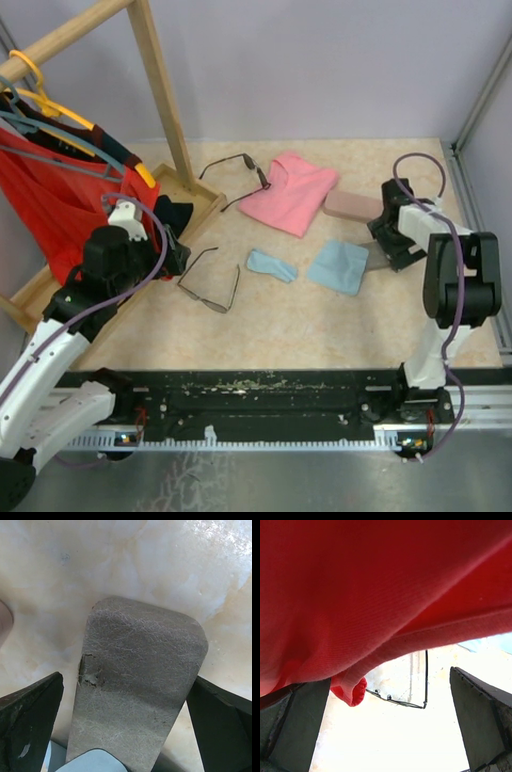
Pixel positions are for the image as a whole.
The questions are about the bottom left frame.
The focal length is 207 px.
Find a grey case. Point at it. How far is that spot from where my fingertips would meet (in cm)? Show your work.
Where the fingertips would meet: pixel (124, 675), depth ≈ 14.9 cm
Grey case: pixel (135, 677), depth ≈ 11.7 cm
Forward = object depth - fingertip depth = 11.7 - 14.9 = -3.2 cm
Right of the fingertips ≈ 0.7 cm
Down from the fingertips ≈ -0.3 cm
Straight-line distance = √(forward² + right² + down²) = √((-3.2)² + 0.7² + (-0.3)²) = 3.3 cm
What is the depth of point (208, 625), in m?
0.133
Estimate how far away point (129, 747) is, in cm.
14.3
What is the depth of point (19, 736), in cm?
8.7
